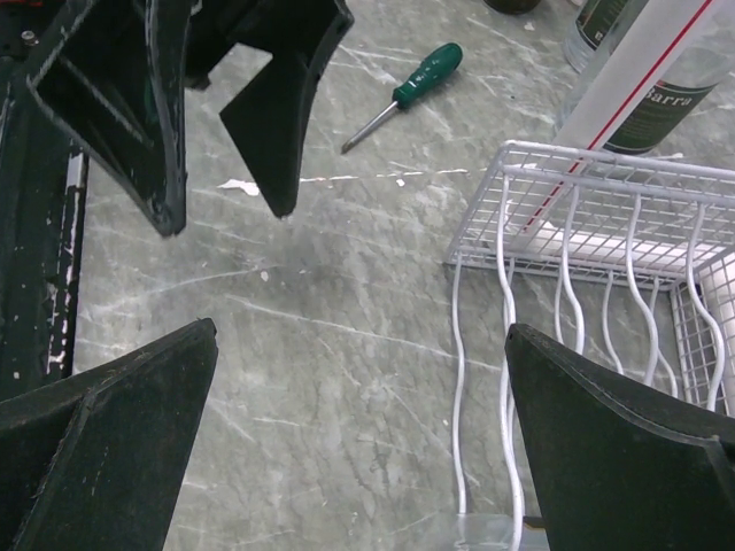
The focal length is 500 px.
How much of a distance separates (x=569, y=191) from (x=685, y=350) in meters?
0.193

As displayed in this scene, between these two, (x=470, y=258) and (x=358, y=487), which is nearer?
(x=358, y=487)

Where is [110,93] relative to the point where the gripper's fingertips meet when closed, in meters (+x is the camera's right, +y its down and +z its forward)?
(-0.104, -0.094, 0.058)

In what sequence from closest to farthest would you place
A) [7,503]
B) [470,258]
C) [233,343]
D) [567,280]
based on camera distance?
1. [7,503]
2. [567,280]
3. [233,343]
4. [470,258]

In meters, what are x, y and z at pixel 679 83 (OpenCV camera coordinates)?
(0.228, -0.141, 0.356)

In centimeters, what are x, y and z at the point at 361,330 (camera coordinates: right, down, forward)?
(-0.5, 4.1, 37.5)

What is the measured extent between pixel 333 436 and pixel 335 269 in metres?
0.126

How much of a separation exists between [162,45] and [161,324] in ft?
0.731

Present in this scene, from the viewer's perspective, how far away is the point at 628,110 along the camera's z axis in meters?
0.247

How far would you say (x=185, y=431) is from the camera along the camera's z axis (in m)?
0.129

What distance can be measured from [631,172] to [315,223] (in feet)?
0.759

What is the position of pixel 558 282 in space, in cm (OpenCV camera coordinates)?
(15.4, 0.6, 39.7)

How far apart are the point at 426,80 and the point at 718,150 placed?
305 mm

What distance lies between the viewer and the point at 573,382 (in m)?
0.097

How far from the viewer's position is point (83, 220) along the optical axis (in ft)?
1.272

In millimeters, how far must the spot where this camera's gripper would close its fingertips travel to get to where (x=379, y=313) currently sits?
233

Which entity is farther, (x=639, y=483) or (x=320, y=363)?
(x=320, y=363)

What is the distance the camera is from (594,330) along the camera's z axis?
0.394 meters

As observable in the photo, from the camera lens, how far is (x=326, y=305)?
0.379m

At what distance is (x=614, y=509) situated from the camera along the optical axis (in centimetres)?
8.0

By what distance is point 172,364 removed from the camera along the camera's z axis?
0.398 ft

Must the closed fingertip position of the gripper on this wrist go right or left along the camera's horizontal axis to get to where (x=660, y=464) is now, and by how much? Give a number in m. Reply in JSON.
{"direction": "right", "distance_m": 0.042}

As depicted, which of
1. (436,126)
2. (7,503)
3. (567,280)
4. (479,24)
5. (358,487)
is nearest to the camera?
(7,503)

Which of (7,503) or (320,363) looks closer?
(7,503)

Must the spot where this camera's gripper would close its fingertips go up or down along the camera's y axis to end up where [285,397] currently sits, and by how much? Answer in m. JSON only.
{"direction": "down", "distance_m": 0.067}

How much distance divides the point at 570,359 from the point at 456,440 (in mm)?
256

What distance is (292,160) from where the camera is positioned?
0.962 ft
